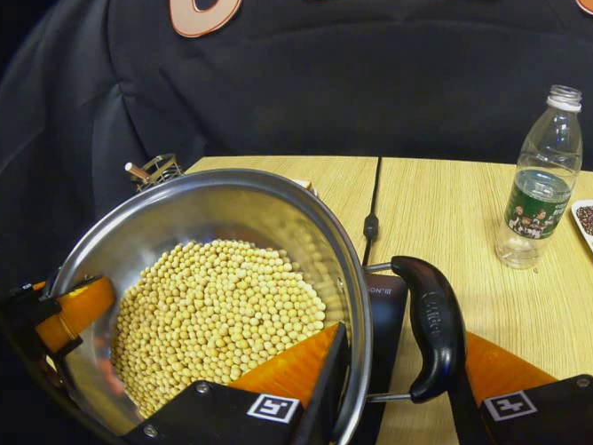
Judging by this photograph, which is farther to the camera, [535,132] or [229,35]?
[229,35]

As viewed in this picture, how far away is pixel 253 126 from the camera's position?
781mm

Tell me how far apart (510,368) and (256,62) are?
0.792 meters

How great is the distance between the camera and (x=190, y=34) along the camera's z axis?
0.561m

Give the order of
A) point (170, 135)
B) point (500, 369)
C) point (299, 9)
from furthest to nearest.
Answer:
point (170, 135), point (299, 9), point (500, 369)

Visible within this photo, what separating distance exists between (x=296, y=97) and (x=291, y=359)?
0.702 metres

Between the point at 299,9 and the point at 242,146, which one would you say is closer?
the point at 299,9

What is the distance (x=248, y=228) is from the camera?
0.788ft

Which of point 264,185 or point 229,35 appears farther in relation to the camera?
point 229,35

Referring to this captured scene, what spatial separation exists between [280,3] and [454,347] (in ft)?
2.525

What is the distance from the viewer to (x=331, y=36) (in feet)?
1.686

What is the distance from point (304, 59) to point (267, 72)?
0.369ft

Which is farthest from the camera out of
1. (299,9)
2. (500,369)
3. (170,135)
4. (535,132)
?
(170,135)

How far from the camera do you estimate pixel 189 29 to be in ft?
1.803

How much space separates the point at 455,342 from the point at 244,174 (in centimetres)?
18.6

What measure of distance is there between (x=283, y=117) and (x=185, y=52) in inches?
14.57

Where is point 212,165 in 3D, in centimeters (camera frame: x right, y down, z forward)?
(-23.3, -16.3, 73.0)

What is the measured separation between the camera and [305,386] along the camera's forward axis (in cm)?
8.6

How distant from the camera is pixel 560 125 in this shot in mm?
146

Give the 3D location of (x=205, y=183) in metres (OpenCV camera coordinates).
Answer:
(-0.079, -0.035, 0.231)

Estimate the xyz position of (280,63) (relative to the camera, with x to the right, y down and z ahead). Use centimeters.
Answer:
(-7.1, -44.3, 61.5)

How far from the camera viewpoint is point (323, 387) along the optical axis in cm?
8.4

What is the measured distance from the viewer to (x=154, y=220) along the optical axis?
0.812ft
